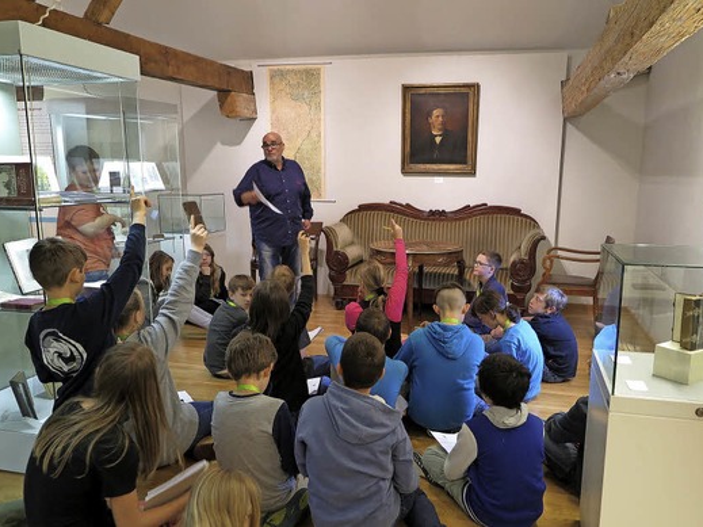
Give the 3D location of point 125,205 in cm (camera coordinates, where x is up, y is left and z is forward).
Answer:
(32, 124, 309)

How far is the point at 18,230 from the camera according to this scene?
2748 millimetres

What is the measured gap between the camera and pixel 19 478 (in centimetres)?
269

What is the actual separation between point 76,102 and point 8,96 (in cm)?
32

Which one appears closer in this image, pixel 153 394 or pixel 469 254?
pixel 153 394

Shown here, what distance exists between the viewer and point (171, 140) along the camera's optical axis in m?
6.60

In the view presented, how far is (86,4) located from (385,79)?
3264 millimetres

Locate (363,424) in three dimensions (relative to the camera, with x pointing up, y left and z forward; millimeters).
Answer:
(-537, -41, 1858)

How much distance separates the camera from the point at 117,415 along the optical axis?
1.58 metres

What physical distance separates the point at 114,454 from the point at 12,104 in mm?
2236

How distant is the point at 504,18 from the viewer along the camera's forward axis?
571cm

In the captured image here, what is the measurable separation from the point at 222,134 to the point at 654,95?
4.85 m

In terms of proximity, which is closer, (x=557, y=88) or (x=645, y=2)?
(x=645, y=2)

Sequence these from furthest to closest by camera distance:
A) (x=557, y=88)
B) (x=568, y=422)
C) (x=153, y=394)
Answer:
(x=557, y=88) → (x=568, y=422) → (x=153, y=394)

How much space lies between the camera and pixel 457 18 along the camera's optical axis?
5.78 metres

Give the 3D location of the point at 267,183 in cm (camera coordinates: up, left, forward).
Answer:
(70, 74, 493)

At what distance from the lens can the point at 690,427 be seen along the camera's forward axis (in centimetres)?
171

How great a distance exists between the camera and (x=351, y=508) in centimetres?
187

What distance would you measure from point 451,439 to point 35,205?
7.31ft

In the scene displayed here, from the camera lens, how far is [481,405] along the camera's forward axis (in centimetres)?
301

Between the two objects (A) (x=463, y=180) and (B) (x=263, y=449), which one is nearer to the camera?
(B) (x=263, y=449)

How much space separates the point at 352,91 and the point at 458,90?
122 cm

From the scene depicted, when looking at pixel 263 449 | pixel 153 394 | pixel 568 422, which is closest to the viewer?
pixel 153 394
